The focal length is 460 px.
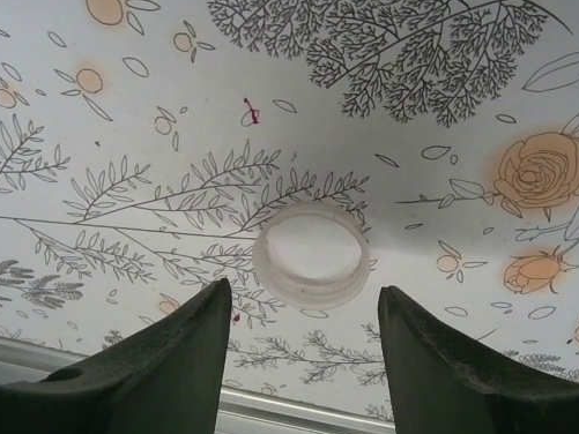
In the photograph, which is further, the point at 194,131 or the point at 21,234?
the point at 21,234

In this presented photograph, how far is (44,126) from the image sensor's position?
16.3 cm

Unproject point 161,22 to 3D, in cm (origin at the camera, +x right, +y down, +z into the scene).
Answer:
(-3.8, -5.7, 13.8)

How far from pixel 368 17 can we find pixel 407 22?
1.1 cm

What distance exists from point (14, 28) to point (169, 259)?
0.093 meters

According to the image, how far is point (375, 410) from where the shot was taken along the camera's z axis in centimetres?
21.1

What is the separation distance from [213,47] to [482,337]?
0.146m

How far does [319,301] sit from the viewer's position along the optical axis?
0.182 metres

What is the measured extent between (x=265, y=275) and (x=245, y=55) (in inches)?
3.26

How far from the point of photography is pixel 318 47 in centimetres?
13.3

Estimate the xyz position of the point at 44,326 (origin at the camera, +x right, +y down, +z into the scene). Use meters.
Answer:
(-0.118, 0.053, 0.220)

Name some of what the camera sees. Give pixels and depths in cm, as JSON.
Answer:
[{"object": "white bottle cap", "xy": [310, 255], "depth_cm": 17.1}]

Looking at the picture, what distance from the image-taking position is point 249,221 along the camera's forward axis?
0.552 ft

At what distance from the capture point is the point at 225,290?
13.9cm

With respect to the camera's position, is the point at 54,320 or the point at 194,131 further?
the point at 54,320

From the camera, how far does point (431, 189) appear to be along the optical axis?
0.149 meters

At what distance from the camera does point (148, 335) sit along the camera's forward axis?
0.320ft

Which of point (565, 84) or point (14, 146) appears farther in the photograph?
point (14, 146)
